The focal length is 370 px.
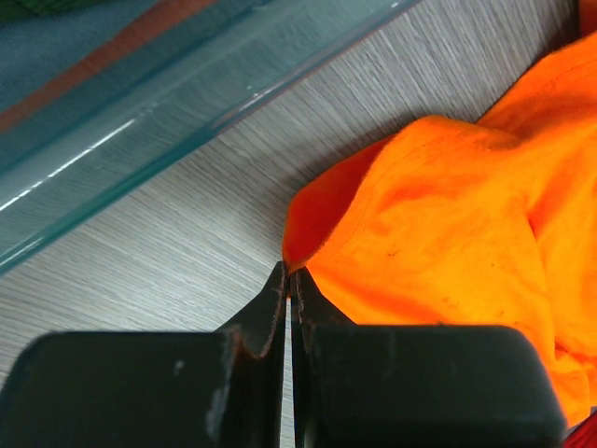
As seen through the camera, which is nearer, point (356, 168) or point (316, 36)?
point (316, 36)

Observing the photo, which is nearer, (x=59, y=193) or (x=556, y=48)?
(x=59, y=193)

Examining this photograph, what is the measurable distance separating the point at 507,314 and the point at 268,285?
23.1 cm

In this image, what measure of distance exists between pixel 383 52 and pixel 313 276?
111 mm

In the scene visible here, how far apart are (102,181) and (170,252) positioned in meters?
0.11

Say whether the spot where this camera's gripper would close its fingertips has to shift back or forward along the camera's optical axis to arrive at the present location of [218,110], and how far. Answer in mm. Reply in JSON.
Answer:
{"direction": "back", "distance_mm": 86}

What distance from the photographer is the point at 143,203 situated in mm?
153

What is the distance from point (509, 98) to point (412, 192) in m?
0.07

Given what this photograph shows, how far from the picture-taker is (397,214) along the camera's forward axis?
7.53 inches

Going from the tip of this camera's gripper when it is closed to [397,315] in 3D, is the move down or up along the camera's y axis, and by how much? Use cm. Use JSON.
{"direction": "down", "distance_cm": 3.7}

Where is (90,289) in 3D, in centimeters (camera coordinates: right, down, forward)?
(-9.4, 2.9, 16.3)

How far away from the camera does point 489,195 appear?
0.21 meters

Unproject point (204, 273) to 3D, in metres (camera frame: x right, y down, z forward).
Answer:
(-0.046, 0.023, 0.180)

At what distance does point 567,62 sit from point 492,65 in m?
0.04

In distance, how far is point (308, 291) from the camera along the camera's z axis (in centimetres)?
11.1

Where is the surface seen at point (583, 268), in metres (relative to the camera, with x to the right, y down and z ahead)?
(0.228, 0.034, 0.290)

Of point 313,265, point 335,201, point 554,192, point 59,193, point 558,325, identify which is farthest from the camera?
point 558,325

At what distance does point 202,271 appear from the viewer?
0.18m

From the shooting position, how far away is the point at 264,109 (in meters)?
0.15

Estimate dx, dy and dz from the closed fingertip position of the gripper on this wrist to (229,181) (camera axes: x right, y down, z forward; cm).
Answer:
(-2.7, -3.8, 1.2)

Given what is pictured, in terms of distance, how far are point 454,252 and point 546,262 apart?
0.319 feet

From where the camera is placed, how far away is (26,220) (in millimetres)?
62

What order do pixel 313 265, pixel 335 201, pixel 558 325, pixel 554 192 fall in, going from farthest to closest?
pixel 558 325, pixel 554 192, pixel 313 265, pixel 335 201

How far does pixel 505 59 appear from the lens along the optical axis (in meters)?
0.18

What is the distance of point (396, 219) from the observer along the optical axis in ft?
0.63

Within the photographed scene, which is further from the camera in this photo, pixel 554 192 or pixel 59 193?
pixel 554 192

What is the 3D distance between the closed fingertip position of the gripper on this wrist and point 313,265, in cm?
4.1
